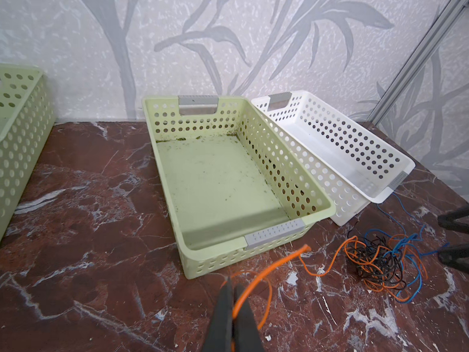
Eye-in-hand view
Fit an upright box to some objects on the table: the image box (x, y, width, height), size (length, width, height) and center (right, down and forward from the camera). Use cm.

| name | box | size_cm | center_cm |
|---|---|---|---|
| green plastic basket | [143, 96, 192, 183] | [29.9, 21.1, 8.5] | [-1.5, -1.2, 33.9] |

